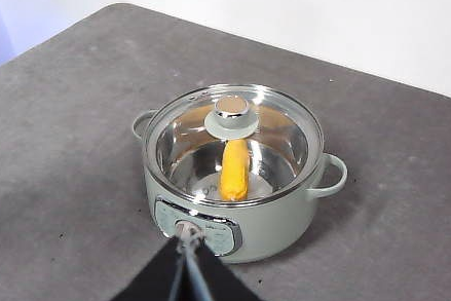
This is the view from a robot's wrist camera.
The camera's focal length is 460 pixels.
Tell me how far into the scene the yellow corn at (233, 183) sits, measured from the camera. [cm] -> 62 centimetres
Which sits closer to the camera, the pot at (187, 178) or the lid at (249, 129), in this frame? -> The lid
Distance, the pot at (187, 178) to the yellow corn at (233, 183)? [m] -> 0.11 metres
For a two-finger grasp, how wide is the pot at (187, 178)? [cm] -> 24 centimetres
